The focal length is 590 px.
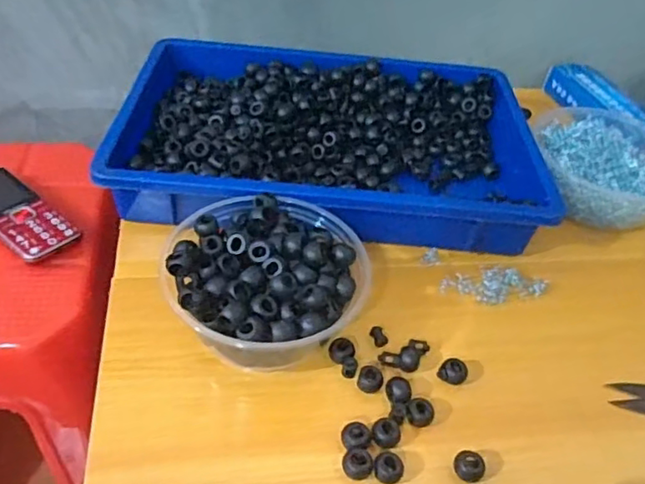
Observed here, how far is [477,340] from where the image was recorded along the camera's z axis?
1.409 ft

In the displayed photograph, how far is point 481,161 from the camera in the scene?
581 mm

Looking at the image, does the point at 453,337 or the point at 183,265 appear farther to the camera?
the point at 453,337

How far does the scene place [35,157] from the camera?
580 millimetres

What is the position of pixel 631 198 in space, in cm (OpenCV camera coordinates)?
(26.5, -3.8, 51.6)

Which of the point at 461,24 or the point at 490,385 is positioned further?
the point at 461,24

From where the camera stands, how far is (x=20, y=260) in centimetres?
47.8

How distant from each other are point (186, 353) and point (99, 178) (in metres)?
0.152

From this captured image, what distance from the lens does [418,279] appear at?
46.9cm

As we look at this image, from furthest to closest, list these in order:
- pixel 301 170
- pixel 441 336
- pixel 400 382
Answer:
pixel 301 170 > pixel 441 336 > pixel 400 382

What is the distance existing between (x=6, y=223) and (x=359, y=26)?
418 mm

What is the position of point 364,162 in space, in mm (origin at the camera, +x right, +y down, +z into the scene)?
(39, -76, 556)

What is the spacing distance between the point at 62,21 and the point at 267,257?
392mm

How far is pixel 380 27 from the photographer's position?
659 millimetres

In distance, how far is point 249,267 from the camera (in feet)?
1.228

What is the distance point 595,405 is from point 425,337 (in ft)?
0.394

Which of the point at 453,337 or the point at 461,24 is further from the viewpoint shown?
the point at 461,24

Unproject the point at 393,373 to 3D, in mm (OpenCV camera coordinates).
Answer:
(48, 90, 402)

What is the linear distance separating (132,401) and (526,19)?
0.606 m

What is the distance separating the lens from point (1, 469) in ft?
2.844

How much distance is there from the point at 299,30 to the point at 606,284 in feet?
1.321

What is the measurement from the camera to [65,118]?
660mm

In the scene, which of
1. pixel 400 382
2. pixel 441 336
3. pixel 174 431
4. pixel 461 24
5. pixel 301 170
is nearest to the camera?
pixel 174 431
